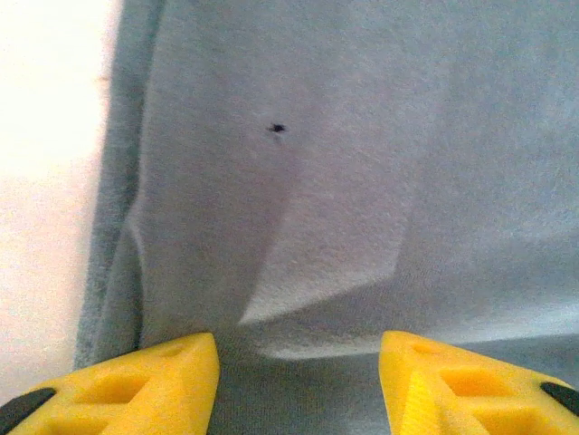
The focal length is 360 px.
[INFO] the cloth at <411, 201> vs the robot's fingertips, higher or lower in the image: higher
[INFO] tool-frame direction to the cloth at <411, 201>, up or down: up
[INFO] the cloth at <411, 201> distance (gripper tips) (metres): 0.055
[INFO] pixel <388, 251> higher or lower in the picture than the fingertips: higher
